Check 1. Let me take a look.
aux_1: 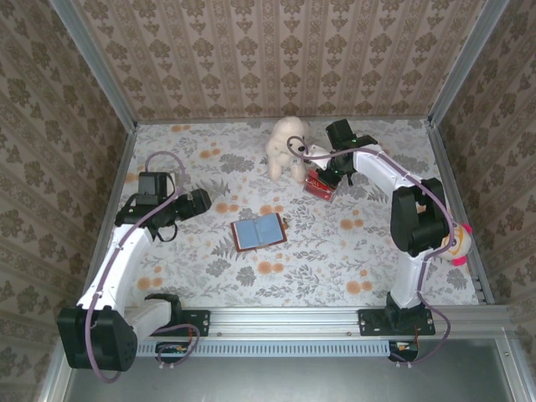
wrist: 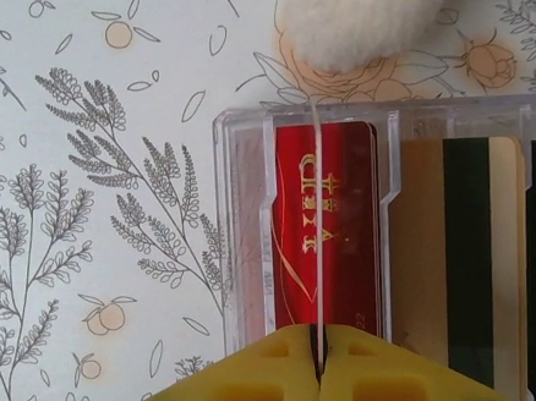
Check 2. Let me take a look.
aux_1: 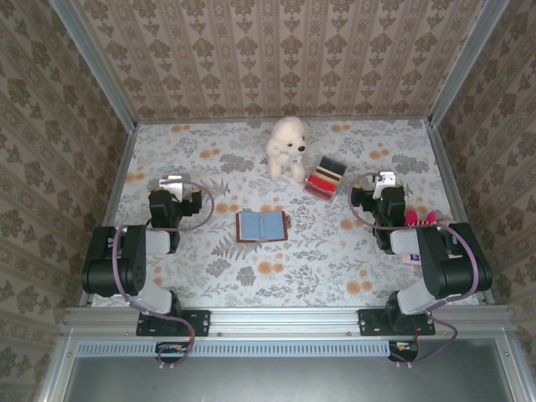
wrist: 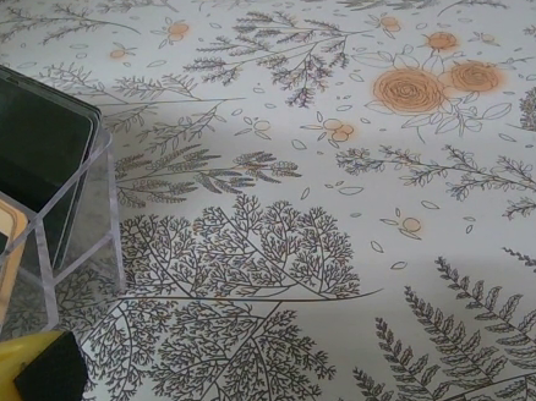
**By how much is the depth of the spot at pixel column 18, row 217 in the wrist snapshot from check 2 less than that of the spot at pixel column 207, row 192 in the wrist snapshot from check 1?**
23 millimetres

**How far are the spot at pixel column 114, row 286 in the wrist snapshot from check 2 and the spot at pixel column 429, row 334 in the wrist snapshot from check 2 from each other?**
approx. 124 millimetres

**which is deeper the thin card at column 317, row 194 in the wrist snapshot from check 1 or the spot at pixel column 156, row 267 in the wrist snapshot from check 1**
the spot at pixel column 156, row 267 in the wrist snapshot from check 1

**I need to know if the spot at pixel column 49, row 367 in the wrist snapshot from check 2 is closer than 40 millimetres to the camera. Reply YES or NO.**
NO

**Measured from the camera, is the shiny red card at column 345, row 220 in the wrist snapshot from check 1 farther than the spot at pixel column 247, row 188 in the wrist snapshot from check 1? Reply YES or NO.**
NO

